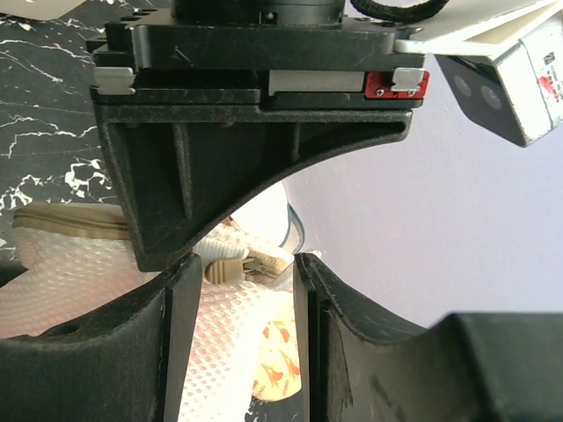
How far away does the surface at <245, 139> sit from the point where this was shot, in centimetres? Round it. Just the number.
13

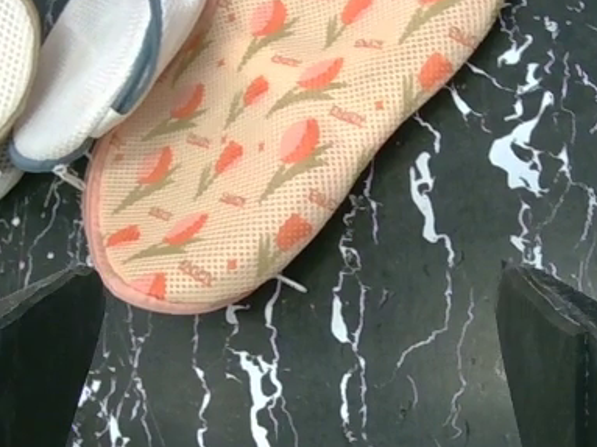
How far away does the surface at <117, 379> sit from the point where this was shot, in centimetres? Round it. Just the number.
43

